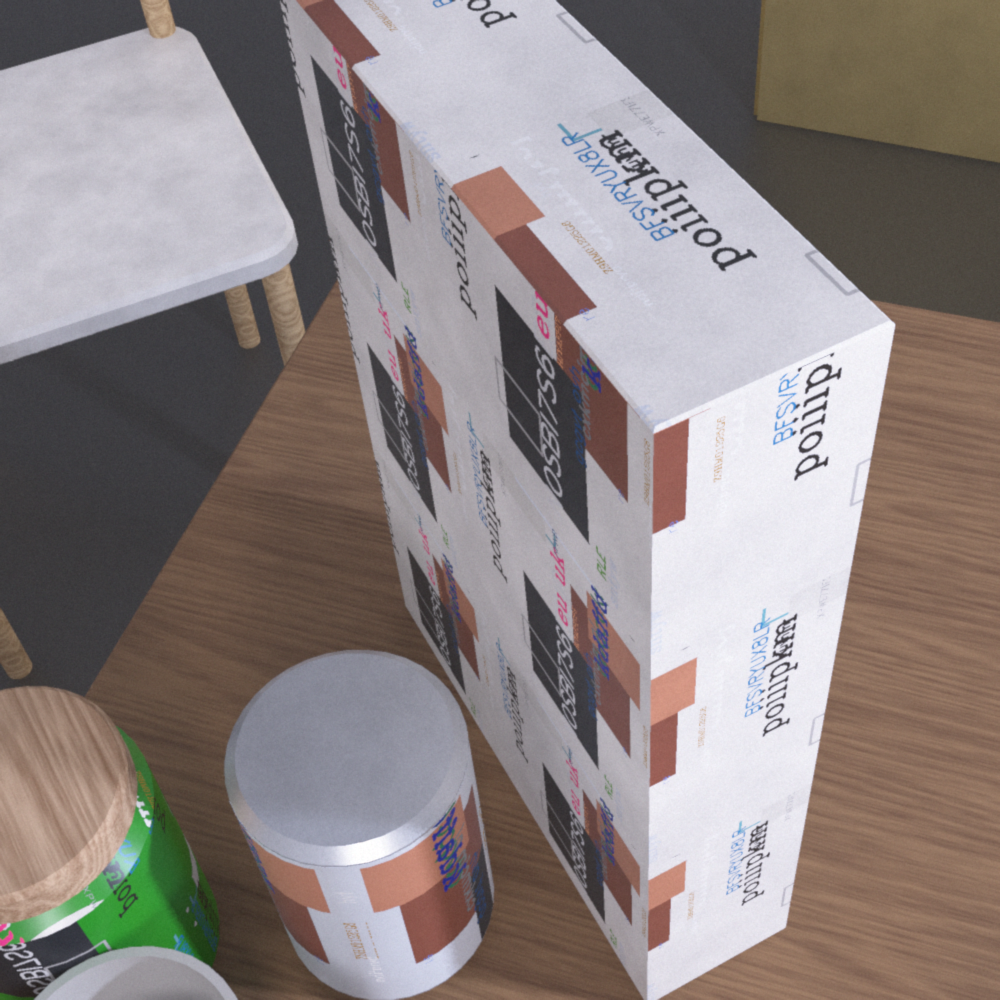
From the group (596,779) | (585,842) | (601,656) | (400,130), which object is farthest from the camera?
(585,842)

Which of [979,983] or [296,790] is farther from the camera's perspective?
[979,983]

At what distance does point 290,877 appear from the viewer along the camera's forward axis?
43.9 cm

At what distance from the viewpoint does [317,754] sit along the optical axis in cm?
44.3

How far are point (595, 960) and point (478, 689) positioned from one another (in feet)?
0.337

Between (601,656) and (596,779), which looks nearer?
(601,656)

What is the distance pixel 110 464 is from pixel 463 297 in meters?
1.535

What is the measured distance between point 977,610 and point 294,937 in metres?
0.294

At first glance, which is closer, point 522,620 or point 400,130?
point 400,130

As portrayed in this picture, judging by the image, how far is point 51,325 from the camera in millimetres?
1306

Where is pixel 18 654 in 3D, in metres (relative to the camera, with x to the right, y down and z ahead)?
(-0.518, 0.166, 1.600)

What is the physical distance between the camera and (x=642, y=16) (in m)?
2.349

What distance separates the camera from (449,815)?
0.437m

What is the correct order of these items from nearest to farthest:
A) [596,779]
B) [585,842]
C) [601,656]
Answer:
[601,656], [596,779], [585,842]

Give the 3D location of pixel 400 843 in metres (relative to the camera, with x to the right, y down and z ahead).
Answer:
(-0.029, 0.099, 0.426)

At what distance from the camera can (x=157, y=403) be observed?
1.879 meters

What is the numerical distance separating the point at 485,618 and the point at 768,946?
0.501 feet

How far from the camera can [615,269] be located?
308 mm

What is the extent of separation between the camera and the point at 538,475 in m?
0.359

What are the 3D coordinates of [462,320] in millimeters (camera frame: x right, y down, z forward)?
(-9, -44, 364)

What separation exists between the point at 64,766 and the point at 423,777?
0.106 meters

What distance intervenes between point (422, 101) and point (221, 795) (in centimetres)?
30.8

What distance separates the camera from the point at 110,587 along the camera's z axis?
1696 millimetres
